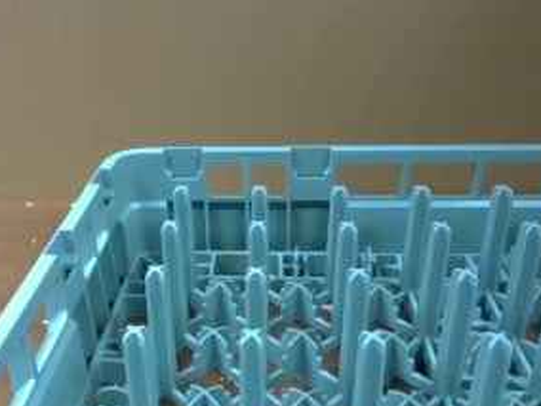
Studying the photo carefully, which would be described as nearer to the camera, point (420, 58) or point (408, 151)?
point (408, 151)

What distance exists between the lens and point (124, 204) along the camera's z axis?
1.482ft

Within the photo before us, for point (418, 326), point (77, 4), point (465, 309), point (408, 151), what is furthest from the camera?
point (77, 4)

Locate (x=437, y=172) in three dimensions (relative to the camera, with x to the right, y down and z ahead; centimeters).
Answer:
(12.7, -2.3, 49.1)

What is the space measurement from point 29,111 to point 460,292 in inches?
17.75

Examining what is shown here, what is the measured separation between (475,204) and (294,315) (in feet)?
0.503

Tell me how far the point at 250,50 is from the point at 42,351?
362 millimetres

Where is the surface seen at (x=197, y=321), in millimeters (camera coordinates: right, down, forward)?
(-49, 78, 404)

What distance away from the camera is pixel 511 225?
0.456m

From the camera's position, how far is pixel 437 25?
570 mm

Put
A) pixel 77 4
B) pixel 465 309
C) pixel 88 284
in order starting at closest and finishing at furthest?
pixel 465 309, pixel 88 284, pixel 77 4

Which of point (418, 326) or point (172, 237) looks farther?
point (418, 326)

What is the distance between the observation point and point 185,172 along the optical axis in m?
0.464

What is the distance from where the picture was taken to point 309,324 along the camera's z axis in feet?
1.367

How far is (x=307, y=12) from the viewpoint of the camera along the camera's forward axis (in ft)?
1.844

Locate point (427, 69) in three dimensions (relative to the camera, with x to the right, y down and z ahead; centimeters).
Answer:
(14.3, -12.2, 58.6)

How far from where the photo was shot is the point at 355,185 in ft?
1.594

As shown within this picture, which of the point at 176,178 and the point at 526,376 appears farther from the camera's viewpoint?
the point at 176,178

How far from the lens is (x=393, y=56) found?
0.580 m

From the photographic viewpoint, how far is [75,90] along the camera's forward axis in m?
0.587

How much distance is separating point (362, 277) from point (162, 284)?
0.105m

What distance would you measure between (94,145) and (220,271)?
0.227 meters

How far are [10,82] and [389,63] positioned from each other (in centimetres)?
36.1
